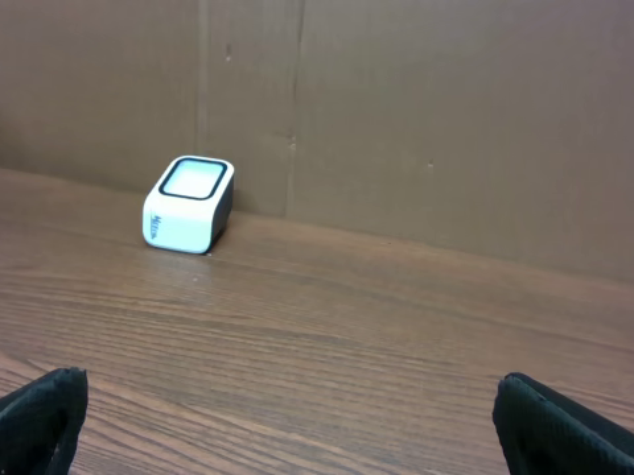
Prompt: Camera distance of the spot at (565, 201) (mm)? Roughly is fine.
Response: 563 mm

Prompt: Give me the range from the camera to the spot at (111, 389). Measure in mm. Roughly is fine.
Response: 316 mm

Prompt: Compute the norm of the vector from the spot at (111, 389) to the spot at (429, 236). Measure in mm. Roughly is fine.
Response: 453 mm

